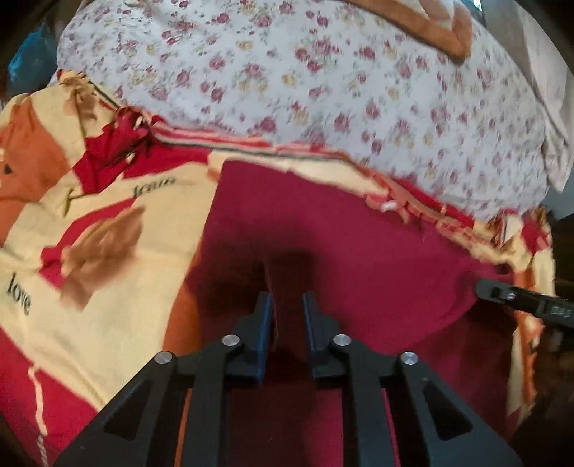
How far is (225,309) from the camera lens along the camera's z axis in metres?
0.144

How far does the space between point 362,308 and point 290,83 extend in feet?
1.024

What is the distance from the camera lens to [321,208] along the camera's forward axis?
22.1 cm

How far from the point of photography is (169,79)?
0.243 meters

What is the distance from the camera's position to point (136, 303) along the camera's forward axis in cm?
12.9

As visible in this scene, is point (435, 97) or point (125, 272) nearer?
point (125, 272)

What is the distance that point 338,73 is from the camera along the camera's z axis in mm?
261

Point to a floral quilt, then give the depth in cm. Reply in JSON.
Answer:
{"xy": [323, 90], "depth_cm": 27.3}

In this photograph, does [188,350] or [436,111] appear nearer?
[188,350]

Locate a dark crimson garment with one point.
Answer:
(359, 252)

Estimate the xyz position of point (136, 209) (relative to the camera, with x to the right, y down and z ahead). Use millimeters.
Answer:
(-151, -32, 182)

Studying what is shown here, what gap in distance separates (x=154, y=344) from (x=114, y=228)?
0.404 feet

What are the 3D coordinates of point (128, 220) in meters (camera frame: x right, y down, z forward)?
(-0.150, -0.019, 0.170)

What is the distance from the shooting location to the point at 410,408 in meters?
0.045

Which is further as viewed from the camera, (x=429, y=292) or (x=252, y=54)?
(x=252, y=54)

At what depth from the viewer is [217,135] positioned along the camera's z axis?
0.288 metres

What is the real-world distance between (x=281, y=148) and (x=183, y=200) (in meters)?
0.163

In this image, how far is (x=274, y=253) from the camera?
0.176 meters

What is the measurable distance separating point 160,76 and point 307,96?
242 mm
